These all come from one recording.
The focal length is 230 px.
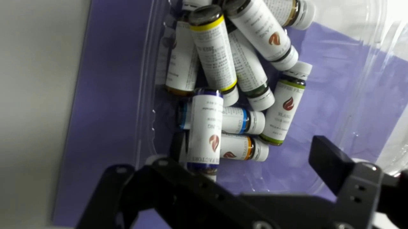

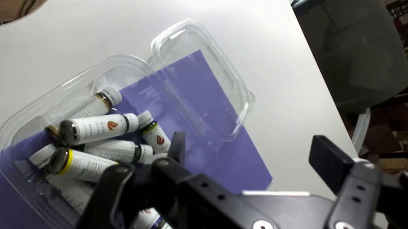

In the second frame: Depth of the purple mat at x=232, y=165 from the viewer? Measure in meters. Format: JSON {"value_m": 0.366}
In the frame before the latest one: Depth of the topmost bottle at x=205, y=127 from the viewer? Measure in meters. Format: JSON {"value_m": 0.168}
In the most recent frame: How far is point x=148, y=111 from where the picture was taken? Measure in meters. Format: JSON {"value_m": 0.298}
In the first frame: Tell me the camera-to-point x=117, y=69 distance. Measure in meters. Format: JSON {"value_m": 0.195}
